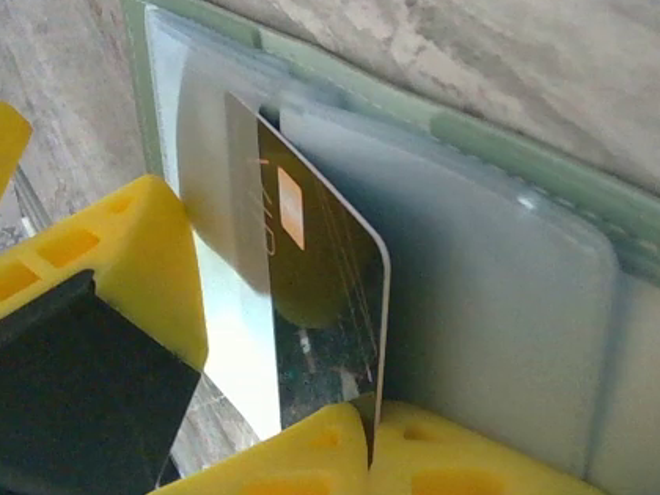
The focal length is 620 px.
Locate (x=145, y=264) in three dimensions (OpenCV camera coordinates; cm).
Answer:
(-3.5, 0.3, 12.1)

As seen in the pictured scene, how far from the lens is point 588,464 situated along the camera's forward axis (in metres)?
0.068

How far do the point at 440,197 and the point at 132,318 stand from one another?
0.068 metres

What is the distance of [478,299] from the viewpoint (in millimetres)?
74

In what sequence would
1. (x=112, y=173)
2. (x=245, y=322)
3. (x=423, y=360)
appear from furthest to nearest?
(x=112, y=173)
(x=245, y=322)
(x=423, y=360)

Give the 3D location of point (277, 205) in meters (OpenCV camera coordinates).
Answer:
(-0.009, -0.007, 0.105)

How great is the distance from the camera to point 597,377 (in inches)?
2.48

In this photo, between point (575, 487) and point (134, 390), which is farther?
point (134, 390)

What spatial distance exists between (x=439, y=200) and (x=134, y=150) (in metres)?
0.150

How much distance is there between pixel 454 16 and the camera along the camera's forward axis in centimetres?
6.7

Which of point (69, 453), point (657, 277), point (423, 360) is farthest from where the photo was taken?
point (69, 453)

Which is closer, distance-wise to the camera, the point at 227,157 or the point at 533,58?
the point at 533,58

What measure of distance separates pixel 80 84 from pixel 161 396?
0.158 meters

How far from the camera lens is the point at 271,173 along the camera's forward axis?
103mm

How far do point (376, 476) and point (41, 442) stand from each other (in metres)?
0.067

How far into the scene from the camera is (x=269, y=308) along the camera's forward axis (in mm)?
122

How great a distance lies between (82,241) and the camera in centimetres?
12.4

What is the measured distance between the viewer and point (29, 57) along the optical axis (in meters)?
0.321

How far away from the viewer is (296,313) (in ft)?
0.363

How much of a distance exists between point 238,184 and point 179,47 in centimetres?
3.3

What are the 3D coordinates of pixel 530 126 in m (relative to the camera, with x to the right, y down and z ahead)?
(0.021, -0.013, 0.063)

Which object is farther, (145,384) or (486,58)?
(145,384)

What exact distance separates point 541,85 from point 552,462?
0.143 feet
